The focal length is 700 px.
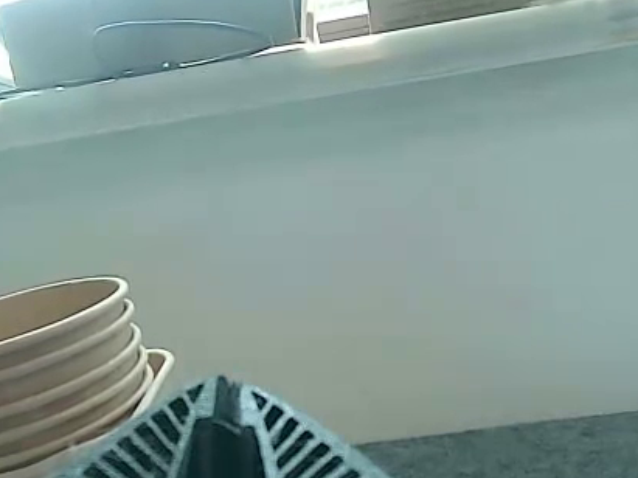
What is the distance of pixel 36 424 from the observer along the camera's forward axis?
185mm

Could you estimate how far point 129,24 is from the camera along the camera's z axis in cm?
42.4

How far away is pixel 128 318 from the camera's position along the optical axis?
0.692 feet

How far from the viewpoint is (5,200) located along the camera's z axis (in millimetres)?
474

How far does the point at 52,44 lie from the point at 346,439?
1.096 ft

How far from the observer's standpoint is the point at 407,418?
50.1 centimetres

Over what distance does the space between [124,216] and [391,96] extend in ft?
0.645

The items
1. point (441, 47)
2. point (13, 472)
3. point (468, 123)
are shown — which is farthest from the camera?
point (468, 123)

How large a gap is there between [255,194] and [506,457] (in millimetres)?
238

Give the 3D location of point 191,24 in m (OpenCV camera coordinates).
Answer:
(-0.076, -0.129, 0.420)

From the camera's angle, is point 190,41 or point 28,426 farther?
point 190,41

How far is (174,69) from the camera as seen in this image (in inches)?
16.95

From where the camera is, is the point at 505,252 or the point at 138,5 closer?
the point at 138,5

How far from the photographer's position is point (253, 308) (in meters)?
0.488

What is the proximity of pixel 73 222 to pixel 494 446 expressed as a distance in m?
0.325

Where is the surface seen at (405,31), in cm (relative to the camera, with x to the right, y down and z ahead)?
(5.1, -12.2, 42.3)

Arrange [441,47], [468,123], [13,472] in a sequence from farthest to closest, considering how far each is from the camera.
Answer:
[468,123], [441,47], [13,472]

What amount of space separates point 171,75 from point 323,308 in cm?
18.5

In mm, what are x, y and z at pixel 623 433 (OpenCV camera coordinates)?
(198, 127, 468)

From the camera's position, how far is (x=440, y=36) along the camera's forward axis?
1.379 ft

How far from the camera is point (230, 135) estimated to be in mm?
463

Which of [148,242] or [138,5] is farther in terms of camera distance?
[148,242]

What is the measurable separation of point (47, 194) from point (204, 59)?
0.148 metres
